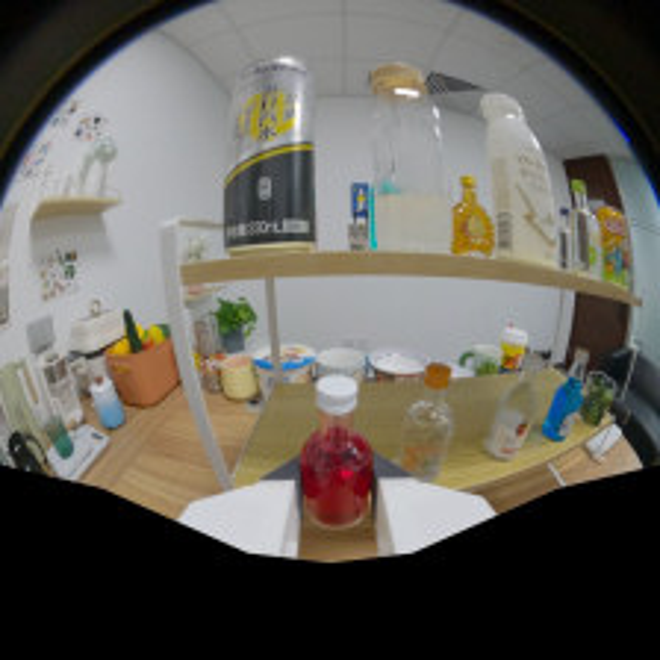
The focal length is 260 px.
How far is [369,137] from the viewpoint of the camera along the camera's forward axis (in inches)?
61.90

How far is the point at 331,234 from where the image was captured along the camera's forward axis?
1812 mm

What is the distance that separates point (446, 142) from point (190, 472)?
2500 millimetres

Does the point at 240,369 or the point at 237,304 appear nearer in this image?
the point at 240,369

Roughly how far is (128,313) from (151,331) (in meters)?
0.107

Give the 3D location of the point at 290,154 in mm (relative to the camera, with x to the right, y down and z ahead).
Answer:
(-21, -94, 111)

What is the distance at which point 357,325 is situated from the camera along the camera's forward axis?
1.993 m

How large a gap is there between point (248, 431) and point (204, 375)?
0.214 meters

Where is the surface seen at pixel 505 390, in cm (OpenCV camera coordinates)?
(24.4, 8.2, 29.1)

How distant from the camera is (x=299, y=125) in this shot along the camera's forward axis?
108 mm

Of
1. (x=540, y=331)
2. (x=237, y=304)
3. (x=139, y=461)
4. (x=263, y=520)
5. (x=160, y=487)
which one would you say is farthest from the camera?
(x=540, y=331)

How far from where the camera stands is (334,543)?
0.242m

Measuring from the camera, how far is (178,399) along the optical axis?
0.574 m

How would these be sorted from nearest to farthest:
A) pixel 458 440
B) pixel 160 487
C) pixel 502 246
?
1. pixel 502 246
2. pixel 458 440
3. pixel 160 487

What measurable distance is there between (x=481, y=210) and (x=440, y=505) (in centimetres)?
27.2

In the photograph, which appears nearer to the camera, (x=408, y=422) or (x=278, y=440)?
(x=408, y=422)

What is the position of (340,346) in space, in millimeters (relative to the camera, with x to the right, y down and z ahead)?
(80, 114, 2041)

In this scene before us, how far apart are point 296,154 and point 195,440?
510mm

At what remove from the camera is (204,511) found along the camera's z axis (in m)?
0.061

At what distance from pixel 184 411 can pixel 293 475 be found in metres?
0.558

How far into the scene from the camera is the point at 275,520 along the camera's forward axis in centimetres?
6.5

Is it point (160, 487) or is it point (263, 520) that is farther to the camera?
point (160, 487)

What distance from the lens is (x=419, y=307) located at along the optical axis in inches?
76.36
